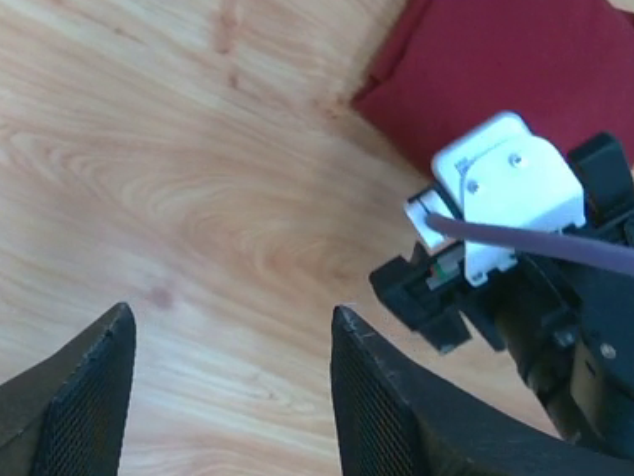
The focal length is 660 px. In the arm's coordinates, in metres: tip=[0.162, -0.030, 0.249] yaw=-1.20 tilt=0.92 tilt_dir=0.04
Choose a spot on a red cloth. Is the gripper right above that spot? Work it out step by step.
Red cloth: at (507, 27)
Going straight down, the gripper lands at: (67, 267)
Gap right in the picture ≈ 0.304 m
Gap up in the picture ≈ 0.168 m
Picture right, in the arm's axes = (cos(yaw), sin(yaw)) = (cos(-1.20), sin(-1.20)) = (0.362, -0.932)
Picture up, in the arm's axes = (-sin(yaw), cos(yaw)) = (0.932, 0.362)
Move = gap right * picture right + gap up * picture up = 0.304 * (0.362, -0.932) + 0.168 * (0.932, 0.362) = (0.267, -0.223) m
Target = tip + move = (0.162, -0.030) + (0.267, -0.223) = (0.429, -0.253) m
Distance to move = sqrt(0.267^2 + (-0.223)^2) = 0.348 m
Lined up (within 0.02 m)? 0.348 >= 0.02, so no
